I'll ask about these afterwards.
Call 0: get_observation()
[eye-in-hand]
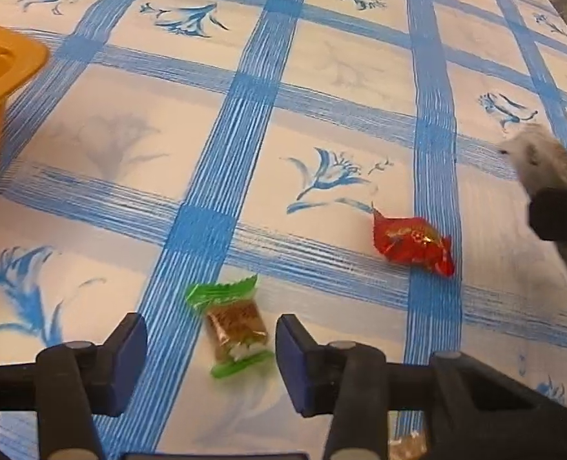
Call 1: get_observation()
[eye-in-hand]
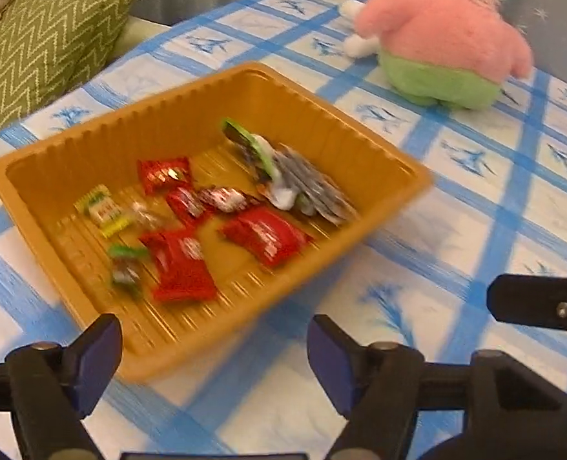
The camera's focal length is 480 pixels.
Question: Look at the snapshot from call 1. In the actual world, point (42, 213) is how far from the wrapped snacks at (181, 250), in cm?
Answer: roughly 12 cm

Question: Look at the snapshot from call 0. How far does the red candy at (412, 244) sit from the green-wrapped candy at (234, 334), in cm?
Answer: roughly 9 cm

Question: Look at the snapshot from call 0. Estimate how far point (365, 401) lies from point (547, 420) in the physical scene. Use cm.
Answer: roughly 3 cm

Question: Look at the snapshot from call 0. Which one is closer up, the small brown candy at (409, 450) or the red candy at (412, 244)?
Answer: the small brown candy

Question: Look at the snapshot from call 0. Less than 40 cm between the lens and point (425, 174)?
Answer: yes

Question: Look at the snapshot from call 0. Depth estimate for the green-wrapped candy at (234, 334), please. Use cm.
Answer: roughly 18 cm

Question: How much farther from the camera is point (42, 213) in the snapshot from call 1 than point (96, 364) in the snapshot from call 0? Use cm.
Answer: 26 cm

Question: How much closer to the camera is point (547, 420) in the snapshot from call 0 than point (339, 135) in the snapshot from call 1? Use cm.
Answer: 34 cm

